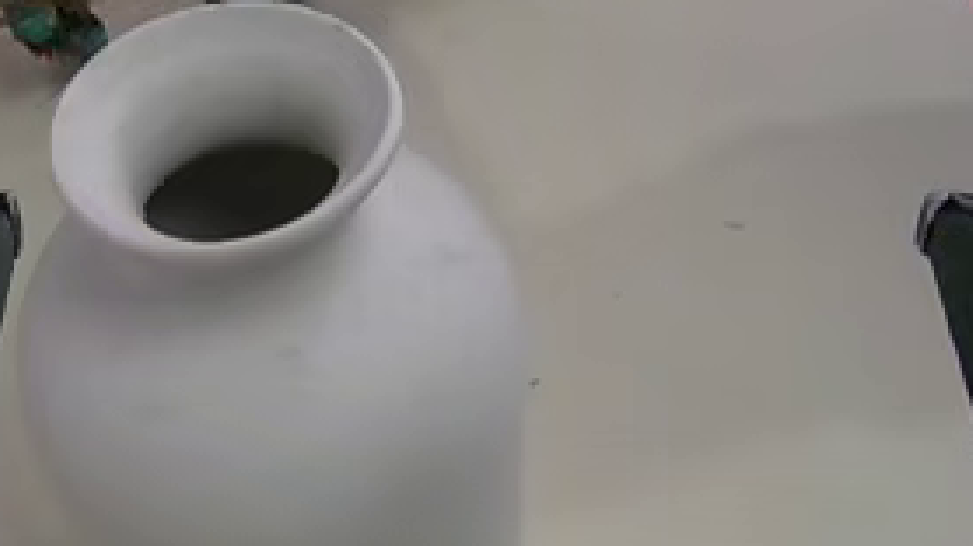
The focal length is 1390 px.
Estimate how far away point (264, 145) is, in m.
0.199
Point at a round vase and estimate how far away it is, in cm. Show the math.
Location: (267, 425)
Edges: (29, 413), (523, 413)
Apparent size = 523 - 29 = 494 px
Actual size ≈ 6.9 cm
Distance from the camera = focal length · actual size / apparent size = 1390 · 6.9 / 494 = 19.4 cm
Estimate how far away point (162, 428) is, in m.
0.179
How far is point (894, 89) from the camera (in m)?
0.353
